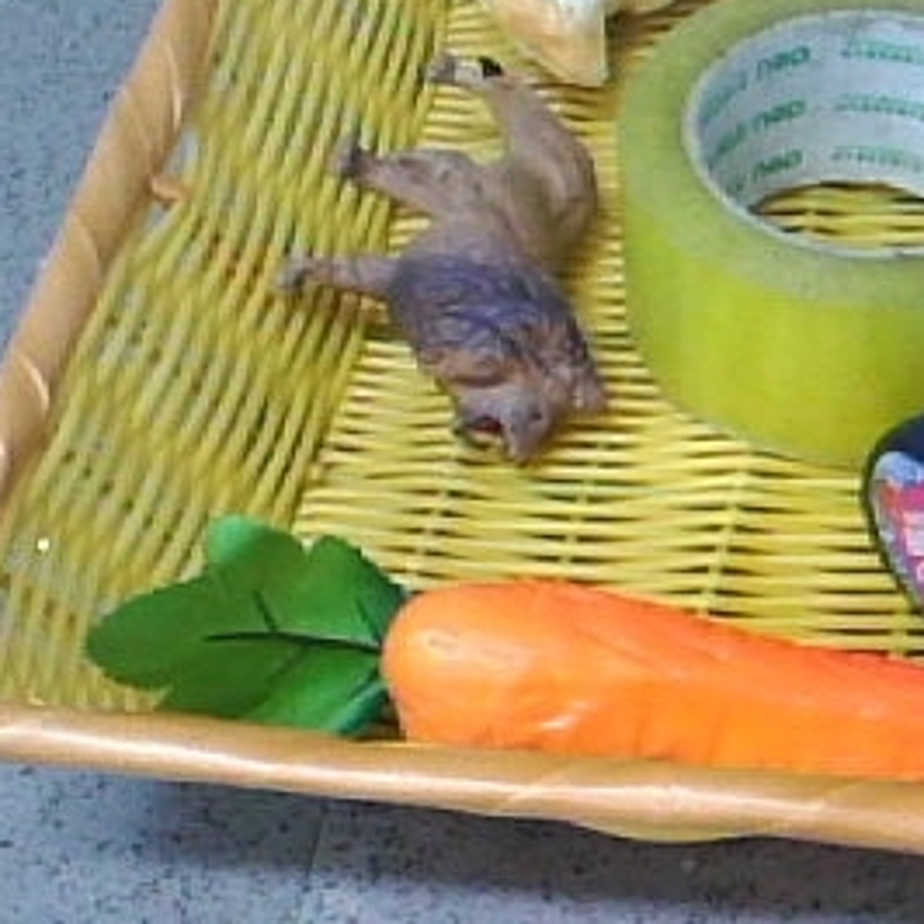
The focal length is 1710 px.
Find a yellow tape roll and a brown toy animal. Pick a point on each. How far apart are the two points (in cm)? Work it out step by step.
Yellow tape roll: at (911, 85), depth ~ 40.7 cm
Brown toy animal: at (470, 293), depth ~ 37.3 cm
Difference across the image ~ 11.6 cm
Depth difference = 40.7 - 37.3 = 3.4 cm
Straight-line distance = sqrt(difference across the image**2 + depth difference**2) = sqrt(11.6**2 + 3.4**2) = 12.1 cm
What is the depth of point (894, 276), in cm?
34.6
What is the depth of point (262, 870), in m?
0.343
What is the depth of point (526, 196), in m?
0.397
